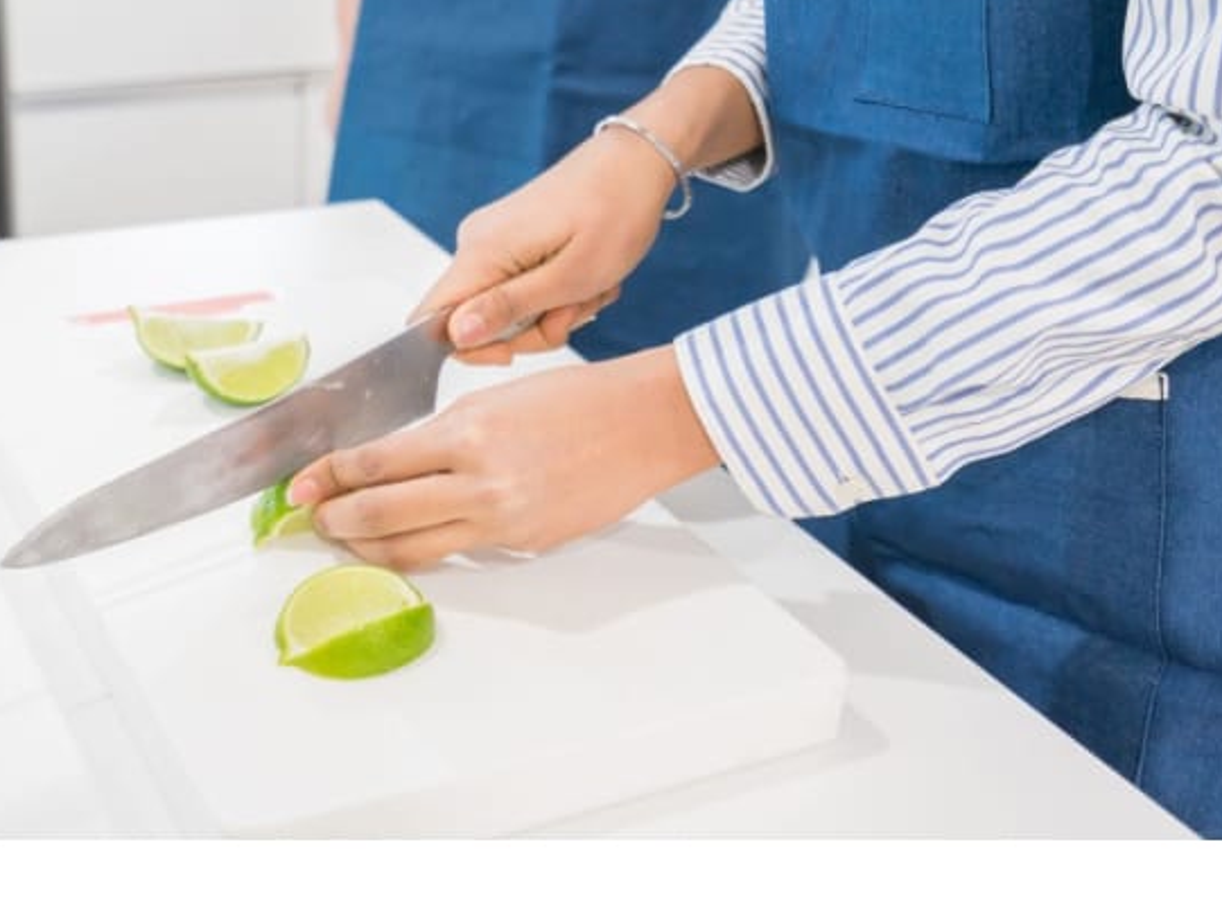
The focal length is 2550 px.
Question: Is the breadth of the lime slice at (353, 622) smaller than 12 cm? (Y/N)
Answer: Y

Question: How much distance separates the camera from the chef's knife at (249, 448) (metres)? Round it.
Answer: 0.99

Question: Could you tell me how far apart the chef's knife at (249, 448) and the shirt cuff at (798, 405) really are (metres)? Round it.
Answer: 0.21

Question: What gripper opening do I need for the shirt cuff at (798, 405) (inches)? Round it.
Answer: 4

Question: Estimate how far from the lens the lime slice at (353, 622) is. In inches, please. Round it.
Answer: 37

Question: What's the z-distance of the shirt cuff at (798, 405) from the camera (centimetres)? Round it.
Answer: 96

